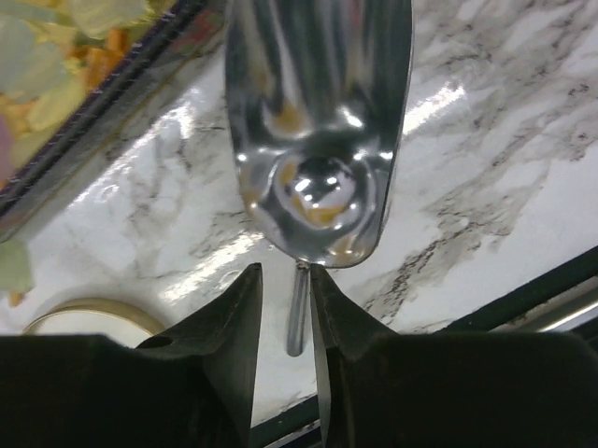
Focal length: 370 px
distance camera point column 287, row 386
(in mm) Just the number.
218
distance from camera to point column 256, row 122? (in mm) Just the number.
152
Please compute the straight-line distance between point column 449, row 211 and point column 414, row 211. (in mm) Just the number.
17
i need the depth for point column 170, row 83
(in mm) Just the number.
154
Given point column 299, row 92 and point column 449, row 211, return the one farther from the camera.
point column 449, row 211
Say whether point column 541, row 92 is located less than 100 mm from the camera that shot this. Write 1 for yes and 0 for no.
0
